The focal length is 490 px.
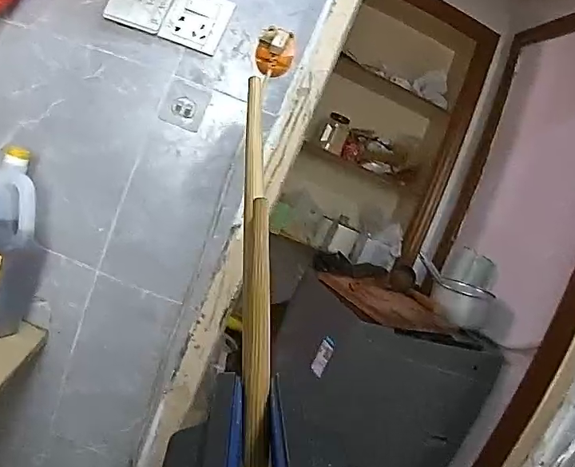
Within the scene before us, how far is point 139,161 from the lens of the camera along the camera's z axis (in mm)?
663

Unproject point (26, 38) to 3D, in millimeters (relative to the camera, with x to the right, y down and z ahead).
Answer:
(-376, -293, 609)

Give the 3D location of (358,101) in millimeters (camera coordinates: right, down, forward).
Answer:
(314, -580, 2101)

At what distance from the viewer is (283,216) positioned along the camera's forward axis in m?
1.912

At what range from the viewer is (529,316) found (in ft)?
4.198

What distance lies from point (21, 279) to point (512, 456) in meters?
0.982

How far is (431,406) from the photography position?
1.220m

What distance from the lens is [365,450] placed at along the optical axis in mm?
1203

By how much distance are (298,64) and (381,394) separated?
0.848 m

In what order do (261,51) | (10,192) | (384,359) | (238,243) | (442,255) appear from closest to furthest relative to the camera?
1. (10,192)
2. (261,51)
3. (238,243)
4. (384,359)
5. (442,255)

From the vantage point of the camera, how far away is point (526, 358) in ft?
3.979

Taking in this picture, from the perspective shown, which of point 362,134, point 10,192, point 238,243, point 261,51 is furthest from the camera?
point 362,134

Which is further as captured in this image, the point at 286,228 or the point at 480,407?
the point at 286,228

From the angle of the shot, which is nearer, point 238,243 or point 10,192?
point 10,192

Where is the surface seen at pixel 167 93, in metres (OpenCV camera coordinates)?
(-0.165, -0.198, 0.654)

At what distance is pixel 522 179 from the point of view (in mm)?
1563

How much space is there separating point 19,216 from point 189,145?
0.254 metres

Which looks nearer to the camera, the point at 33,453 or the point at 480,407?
the point at 33,453

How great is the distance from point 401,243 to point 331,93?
0.707 metres

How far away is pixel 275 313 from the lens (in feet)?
5.642

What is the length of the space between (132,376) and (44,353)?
14.6 cm

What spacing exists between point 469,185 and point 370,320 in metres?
0.994

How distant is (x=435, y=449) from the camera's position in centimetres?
125.0
